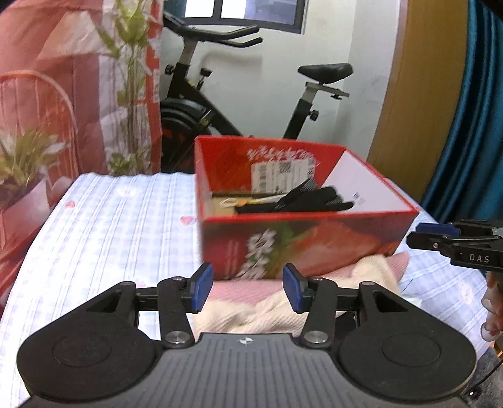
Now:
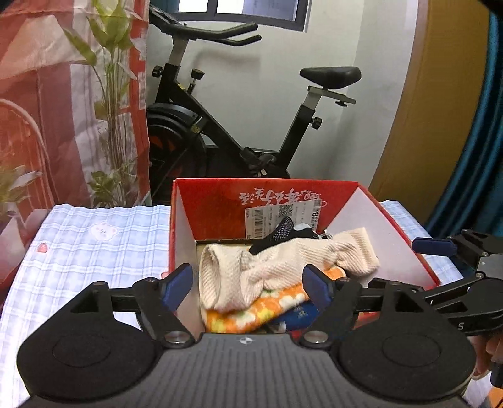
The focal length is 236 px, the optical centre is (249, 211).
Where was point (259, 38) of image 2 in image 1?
[261, 40]
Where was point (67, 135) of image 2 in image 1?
[94, 116]
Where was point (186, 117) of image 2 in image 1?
[195, 111]
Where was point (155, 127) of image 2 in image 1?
[166, 120]
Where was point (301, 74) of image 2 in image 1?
[299, 71]
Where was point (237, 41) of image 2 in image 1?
[241, 43]
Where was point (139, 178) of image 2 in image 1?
[152, 165]
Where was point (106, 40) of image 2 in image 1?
[128, 38]
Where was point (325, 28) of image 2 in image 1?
[321, 30]
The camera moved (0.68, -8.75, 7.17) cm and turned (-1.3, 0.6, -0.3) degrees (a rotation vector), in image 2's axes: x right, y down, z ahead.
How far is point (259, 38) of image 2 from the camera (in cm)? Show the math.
Match in image 1: (261, 40)
Lens distortion: too large to triangulate
Depth by eye ~ 78.9 cm
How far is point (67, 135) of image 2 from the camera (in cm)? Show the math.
Match in image 1: (94, 116)
Lens distortion: too large to triangulate
Depth by eye ~ 39.9 cm
